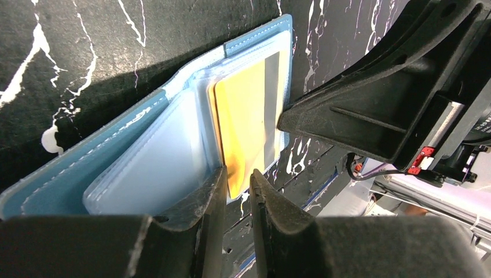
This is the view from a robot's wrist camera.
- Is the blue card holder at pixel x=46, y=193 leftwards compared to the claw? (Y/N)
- Y
